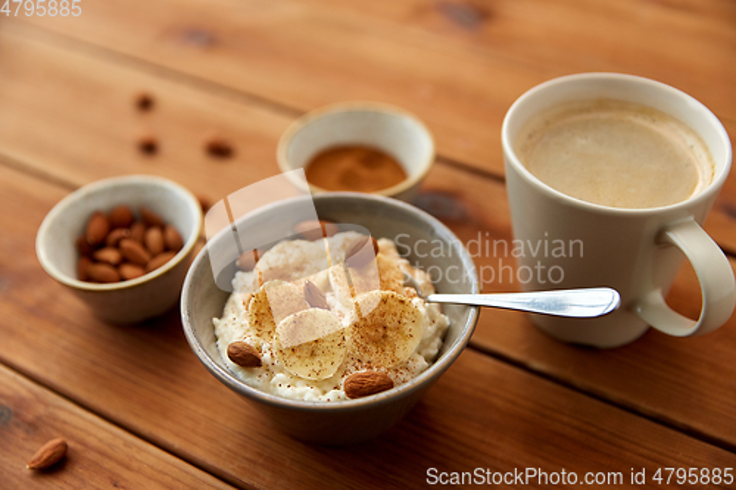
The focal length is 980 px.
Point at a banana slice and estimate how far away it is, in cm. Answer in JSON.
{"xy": [386, 328], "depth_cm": 41.6}
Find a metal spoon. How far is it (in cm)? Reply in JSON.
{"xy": [536, 300], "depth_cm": 40.9}
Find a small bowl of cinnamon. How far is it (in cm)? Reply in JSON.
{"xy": [358, 150], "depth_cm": 55.7}
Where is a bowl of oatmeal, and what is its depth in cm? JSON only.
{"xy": [334, 317], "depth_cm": 41.9}
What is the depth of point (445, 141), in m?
0.576
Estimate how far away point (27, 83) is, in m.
0.626
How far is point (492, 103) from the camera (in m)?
0.602
